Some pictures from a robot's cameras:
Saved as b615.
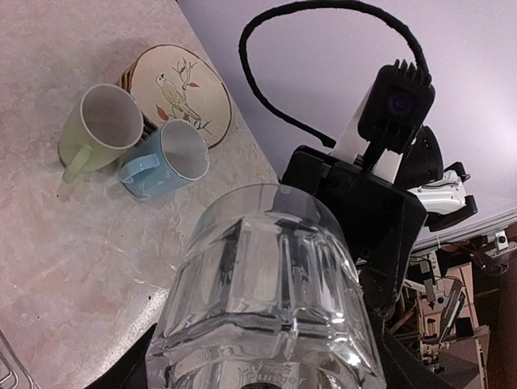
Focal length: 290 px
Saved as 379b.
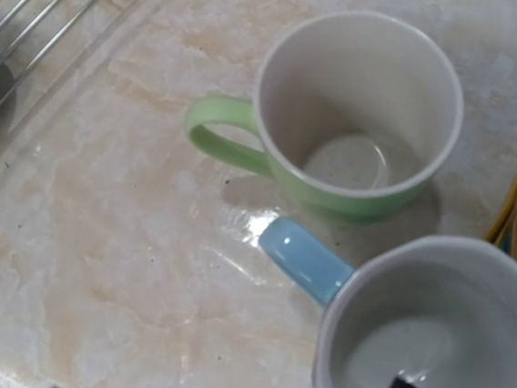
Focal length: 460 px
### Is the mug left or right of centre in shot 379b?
right

